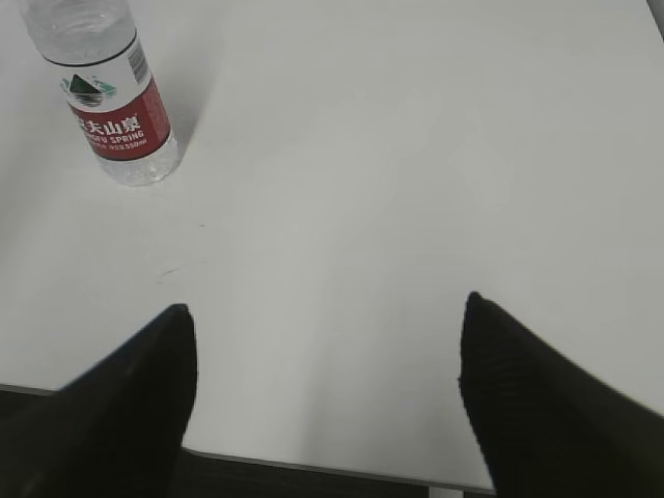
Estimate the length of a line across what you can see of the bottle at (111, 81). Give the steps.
Physical size ~ 5.8 cm
Opposite edges: (66, 98), (148, 69)
Size in pixels = sqrt((148 - 66)**2 + (98 - 69)**2) = 87 px
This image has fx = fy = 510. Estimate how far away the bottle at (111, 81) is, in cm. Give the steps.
Depth = focal length * physical size / size in pixels = 510 * 5.8 / 87 = 34.0 cm
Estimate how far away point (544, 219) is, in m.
0.412
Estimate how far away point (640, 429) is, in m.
0.070
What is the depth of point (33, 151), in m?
0.451
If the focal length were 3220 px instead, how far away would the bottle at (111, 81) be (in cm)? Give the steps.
Depth = focal length * physical size / size in pixels = 3220 * 5.8 / 87 = 214.7 cm
